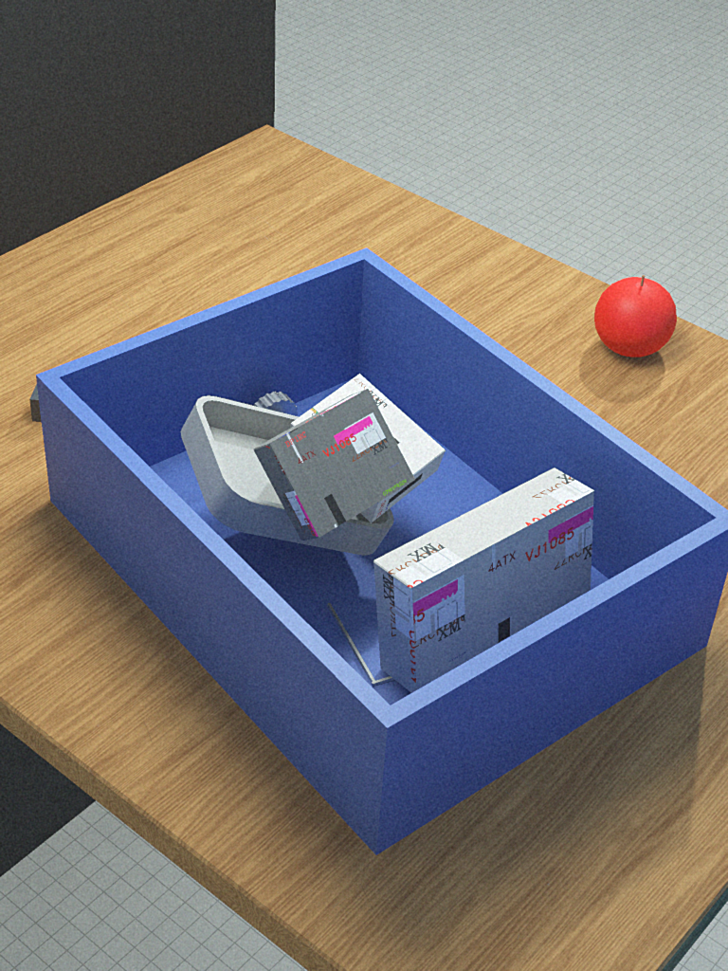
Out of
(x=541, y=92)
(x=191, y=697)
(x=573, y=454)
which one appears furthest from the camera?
(x=541, y=92)

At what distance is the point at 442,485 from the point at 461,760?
0.309m

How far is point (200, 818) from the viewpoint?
0.957 metres

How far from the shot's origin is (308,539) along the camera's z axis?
102.7cm

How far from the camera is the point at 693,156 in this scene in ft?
11.130

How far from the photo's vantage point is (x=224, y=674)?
1027 millimetres

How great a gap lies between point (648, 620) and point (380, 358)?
36.7cm

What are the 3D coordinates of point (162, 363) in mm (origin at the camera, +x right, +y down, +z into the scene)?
(-151, -91, 1150)

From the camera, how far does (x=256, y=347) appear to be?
1.206 metres

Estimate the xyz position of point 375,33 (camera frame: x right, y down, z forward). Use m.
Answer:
(0.029, -1.114, 3.791)

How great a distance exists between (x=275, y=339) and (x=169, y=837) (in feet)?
1.404

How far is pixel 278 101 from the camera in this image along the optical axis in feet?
11.471

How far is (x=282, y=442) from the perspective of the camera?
1.008m

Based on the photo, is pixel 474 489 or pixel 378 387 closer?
pixel 474 489

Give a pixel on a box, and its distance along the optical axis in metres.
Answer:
[335, 465], 1.023 metres

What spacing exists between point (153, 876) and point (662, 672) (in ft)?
3.422

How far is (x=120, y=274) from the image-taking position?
141.0cm

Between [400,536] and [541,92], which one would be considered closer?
[400,536]
